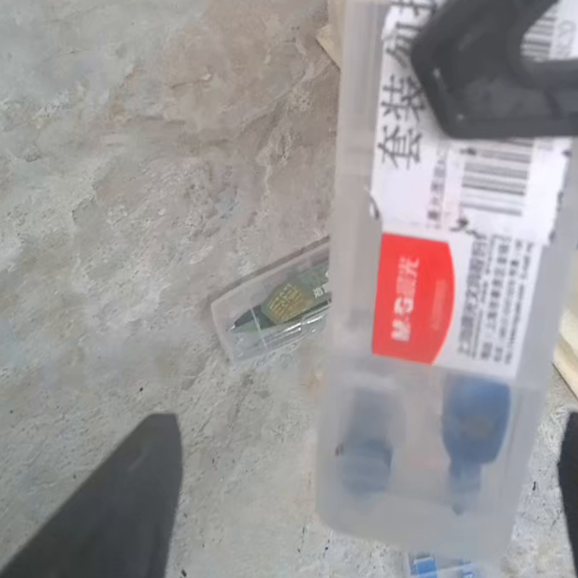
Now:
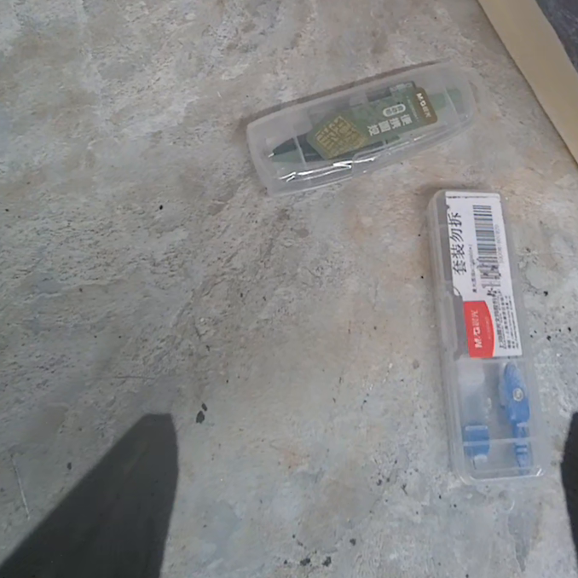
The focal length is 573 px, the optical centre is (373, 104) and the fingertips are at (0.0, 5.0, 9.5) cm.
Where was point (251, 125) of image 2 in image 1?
[215, 302]
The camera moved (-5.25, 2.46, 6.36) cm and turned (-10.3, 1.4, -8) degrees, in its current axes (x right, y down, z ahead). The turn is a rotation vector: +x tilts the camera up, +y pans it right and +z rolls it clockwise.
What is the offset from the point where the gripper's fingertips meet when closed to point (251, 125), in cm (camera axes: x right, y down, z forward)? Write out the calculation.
Same point in image 1: (215, 302)
Lens distortion: small
Without the rotation = (215, 302) rotated by (10.3, -1.4, 8) degrees = (188, 170)
Shift in x = 188 - 251 = -63 px
Pixels from centre = 188 - 373 = -185 px
Depth = (focal length * move right - pixels from centre * move ahead) / shift = (573 * (-5.25) - (-185) * 6.36) / (-63) = (-3008.25 - (-1176.6)) / (-63) = -1831.65 / (-63) = 29.1 cm
Right of the camera = (x - centre x) * depth / focal length = (251 - 373) * 29.1 / 573 = -6.2 cm
Down from the camera = (y - centre y) * depth / focal length = (125 - 104) * 29.1 / 573 = 1.1 cm
Offset = (right, down, depth) - fingertips = (-6.2, 1.1, 29.1) - (0.0, 5.0, 9.5) = (-6.2, -3.9, 19.6) cm
Between the fingers? no
